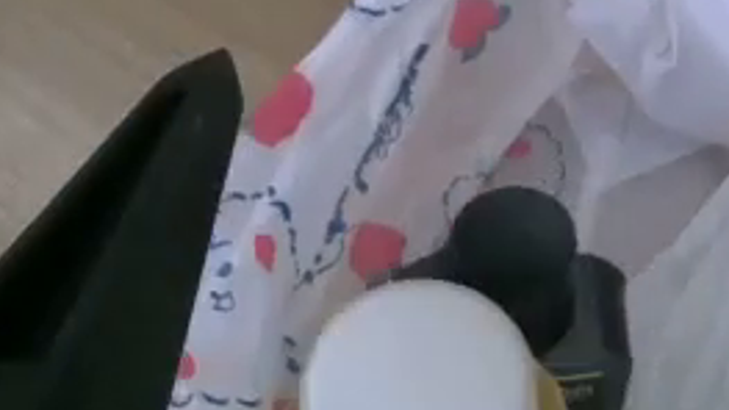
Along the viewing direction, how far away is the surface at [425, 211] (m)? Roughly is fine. 0.36 m
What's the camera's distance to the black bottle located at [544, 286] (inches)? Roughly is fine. 9 in
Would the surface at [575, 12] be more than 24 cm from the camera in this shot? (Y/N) Y
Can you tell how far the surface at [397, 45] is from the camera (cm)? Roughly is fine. 31 cm
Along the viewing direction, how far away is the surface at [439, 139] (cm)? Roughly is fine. 36 cm
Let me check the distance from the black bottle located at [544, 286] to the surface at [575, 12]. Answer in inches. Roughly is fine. 8 in
